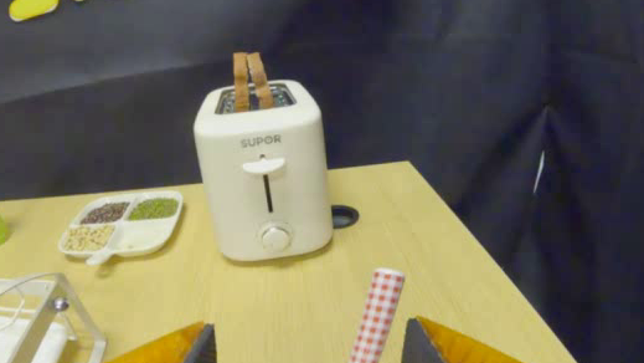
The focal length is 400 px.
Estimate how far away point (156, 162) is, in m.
0.70
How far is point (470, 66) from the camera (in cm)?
69.7
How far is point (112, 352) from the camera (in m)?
0.28
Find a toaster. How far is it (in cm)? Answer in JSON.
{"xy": [261, 142], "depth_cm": 35.4}
